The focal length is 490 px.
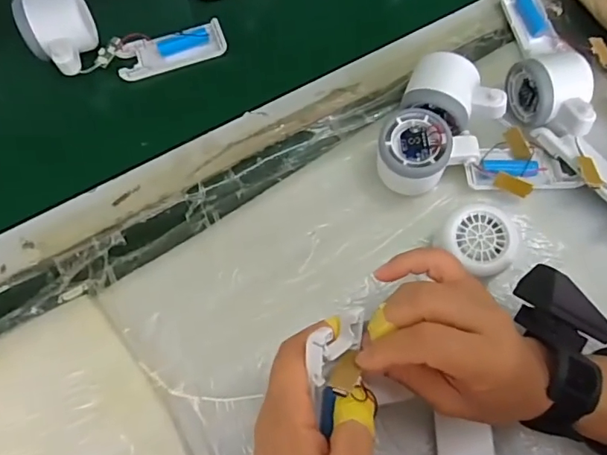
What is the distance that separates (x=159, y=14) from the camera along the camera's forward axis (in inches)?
25.61

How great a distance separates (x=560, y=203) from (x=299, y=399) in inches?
11.42

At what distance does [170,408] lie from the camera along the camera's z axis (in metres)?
0.37

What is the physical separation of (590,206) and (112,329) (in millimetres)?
400

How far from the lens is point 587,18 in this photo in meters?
0.47

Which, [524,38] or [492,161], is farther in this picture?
[524,38]

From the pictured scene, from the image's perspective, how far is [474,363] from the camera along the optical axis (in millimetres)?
243

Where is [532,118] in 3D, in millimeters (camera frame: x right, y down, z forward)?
(203, -97, 410)

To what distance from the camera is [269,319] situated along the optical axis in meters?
0.39

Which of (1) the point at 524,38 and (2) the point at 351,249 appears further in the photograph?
(1) the point at 524,38

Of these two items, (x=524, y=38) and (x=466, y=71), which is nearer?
(x=466, y=71)

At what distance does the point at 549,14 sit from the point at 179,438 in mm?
518

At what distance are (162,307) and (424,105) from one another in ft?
0.88

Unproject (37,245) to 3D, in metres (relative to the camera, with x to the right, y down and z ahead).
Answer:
(-0.221, 0.014, 0.426)

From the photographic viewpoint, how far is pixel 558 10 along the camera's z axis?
1.548 feet

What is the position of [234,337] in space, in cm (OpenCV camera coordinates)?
(-5.2, 8.5, 38.4)

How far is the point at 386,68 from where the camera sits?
1.541 ft

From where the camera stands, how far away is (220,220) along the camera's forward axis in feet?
1.38

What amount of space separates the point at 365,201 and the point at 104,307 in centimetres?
22.6

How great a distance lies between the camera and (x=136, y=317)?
391 millimetres

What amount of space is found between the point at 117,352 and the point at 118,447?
65mm
